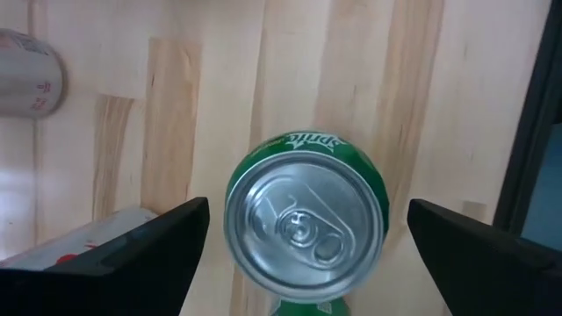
(1) How much left-right adjustment before the fingers are lined up with the green can @ (306, 215)? Tell me briefly.
Solution: It's 0.2 cm to the left.
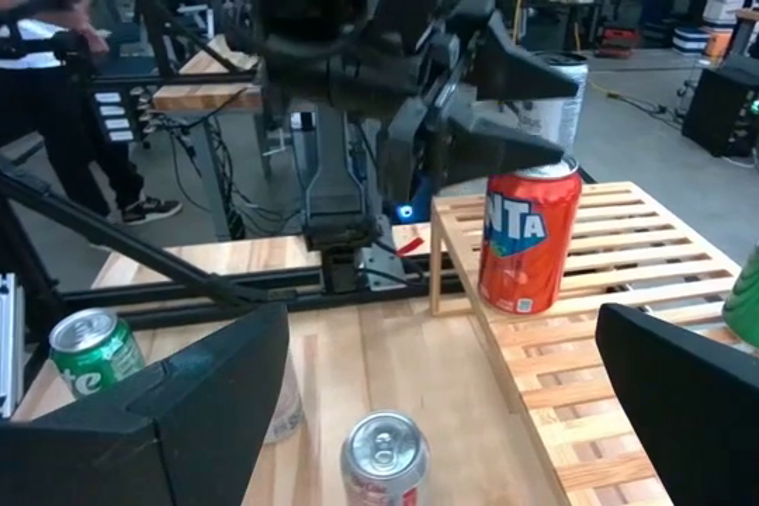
(2) How much left-right adjustment before the fingers are lined up with the orange can @ (527, 238)? Tell me briefly.
Solution: It's 7.0 cm to the right.
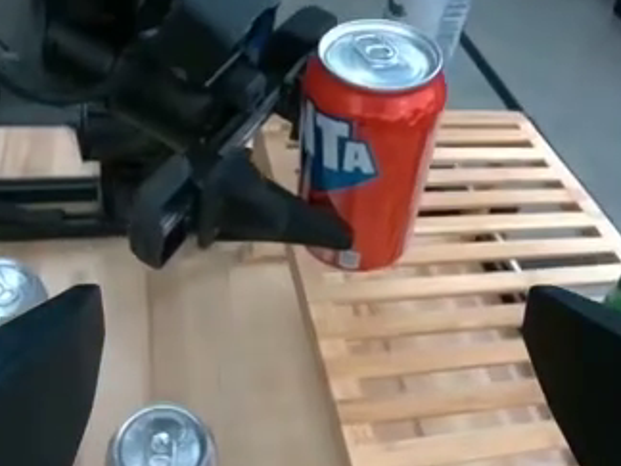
(3) How much left-right adjustment before the fingers are lined up with the slats @ (468, 332)? Tell me briefly.
Solution: It's 10.9 cm to the right.
